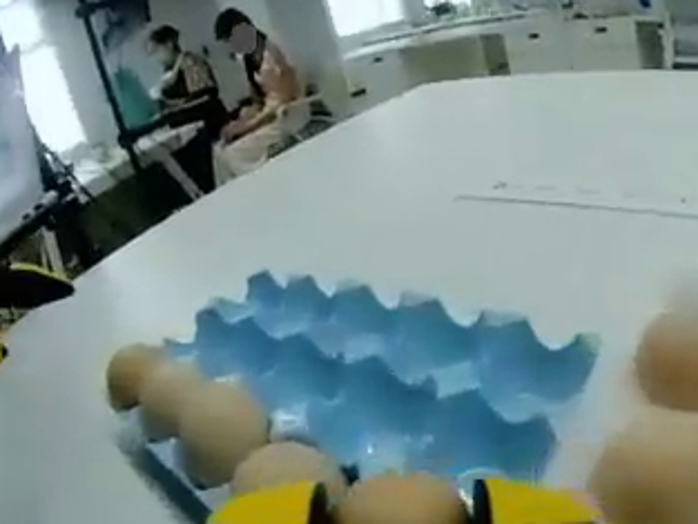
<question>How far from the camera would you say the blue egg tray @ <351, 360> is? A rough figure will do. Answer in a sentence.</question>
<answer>The blue egg tray @ <351, 360> has a depth from the camera of 0.20 meters.</answer>
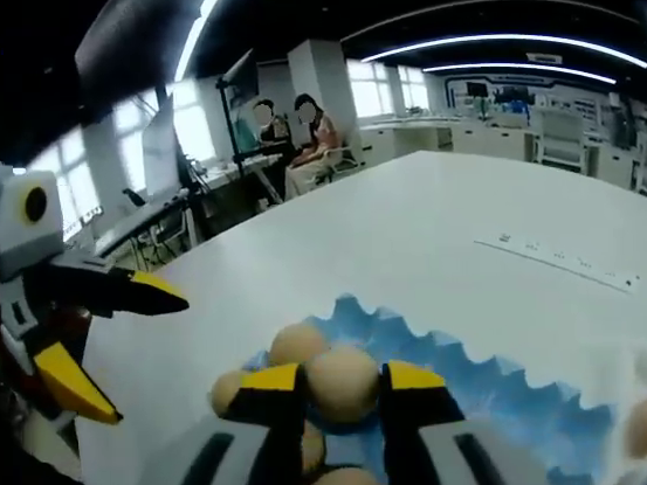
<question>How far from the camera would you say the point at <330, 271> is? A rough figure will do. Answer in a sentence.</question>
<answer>The point at <330, 271> has a depth from the camera of 0.30 meters.</answer>
